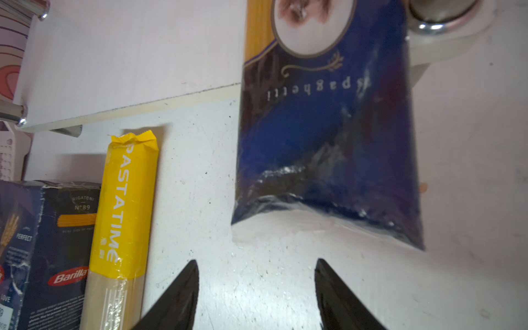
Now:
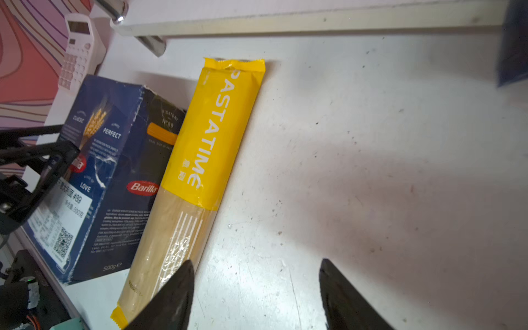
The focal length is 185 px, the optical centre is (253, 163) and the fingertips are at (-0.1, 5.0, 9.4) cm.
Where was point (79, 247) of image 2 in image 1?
out of view
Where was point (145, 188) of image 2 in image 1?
[71, 276]
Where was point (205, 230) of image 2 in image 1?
[135, 297]
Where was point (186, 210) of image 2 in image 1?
[109, 286]
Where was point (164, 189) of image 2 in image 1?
[90, 271]
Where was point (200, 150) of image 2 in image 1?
[112, 226]
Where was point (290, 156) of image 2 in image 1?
[192, 206]
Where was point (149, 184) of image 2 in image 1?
[75, 270]
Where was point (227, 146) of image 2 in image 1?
[135, 216]
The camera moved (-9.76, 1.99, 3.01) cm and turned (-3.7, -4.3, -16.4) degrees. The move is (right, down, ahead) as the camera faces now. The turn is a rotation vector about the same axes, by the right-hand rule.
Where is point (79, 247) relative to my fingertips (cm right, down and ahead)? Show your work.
Match in image 1: out of view, so can't triangulate
Estimated depth ≈ 17.4 cm
Right of the camera ≈ -16.4 cm
Down from the camera ≈ 7.4 cm
Offset = (right, down, depth) - fingertips = (-16.4, 7.4, 17.4) - (-0.1, 5.0, 9.4) = (-16.3, 2.4, 8.0) cm
Between the fingers? no
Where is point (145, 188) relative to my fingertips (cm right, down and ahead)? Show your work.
Match in image 1: (71, 276)
Lens distortion: small
Corrected for the turn = (71, 276) rotated by (3.7, 4.3, 16.4) degrees = (81, 205)
Shift in x = 81 - 145 = -64 px
Pixels from centre = 81 - 253 = -172 px
Depth = (focal length × move right - pixels from centre × move ahead) / shift = (185 × (-9.76) - (-172) × 3.01) / (-64) = (-1805.6 - (-517.72)) / (-64) = -1287.88 / (-64) = 20.1 cm
Right of the camera ≈ -11.7 cm
Down from the camera ≈ 2.5 cm
Offset = (right, down, depth) - fingertips = (-11.7, 2.5, 20.1) - (-0.1, 5.0, 9.4) = (-11.6, -2.5, 10.7) cm
Between the fingers? no
